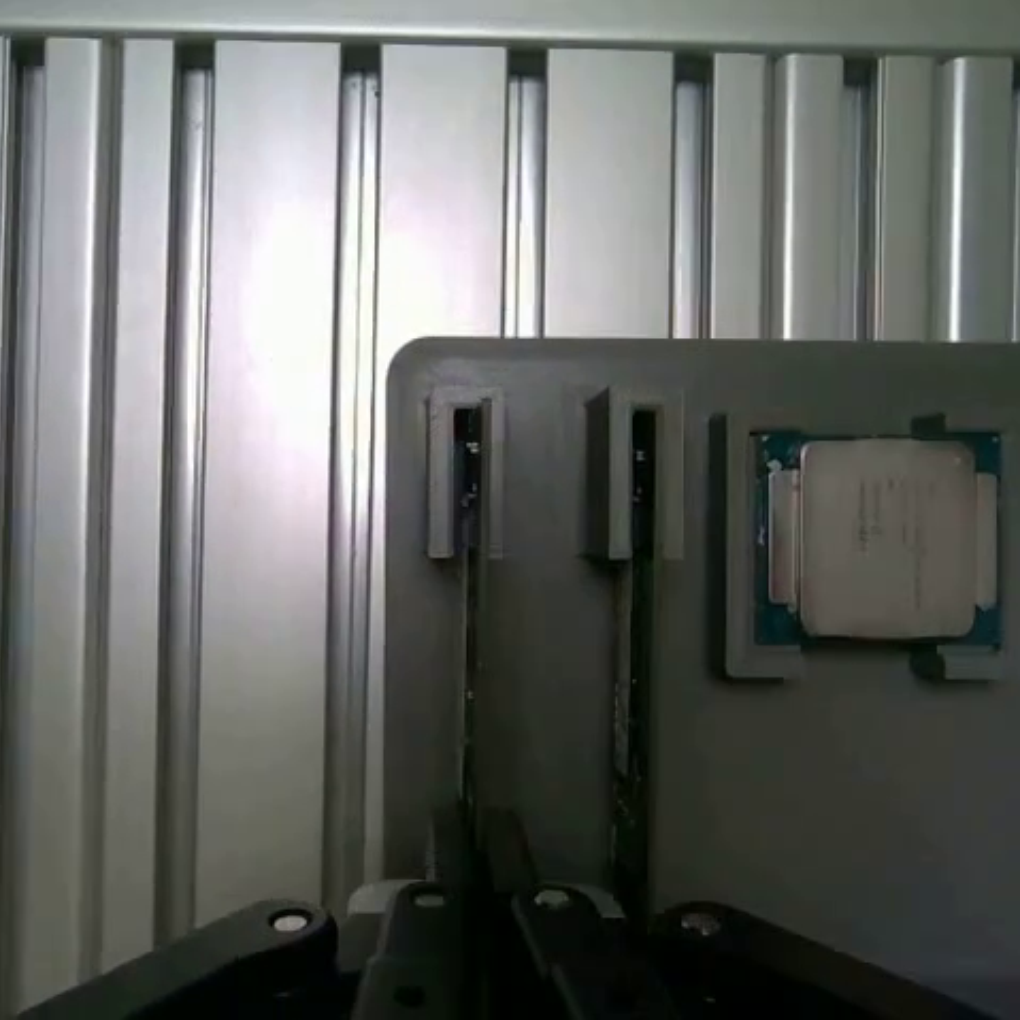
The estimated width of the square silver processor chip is 3.9 cm.
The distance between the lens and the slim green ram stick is 19.0 cm.
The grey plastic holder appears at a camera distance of 18.9 cm.
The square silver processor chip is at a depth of 17.6 cm.
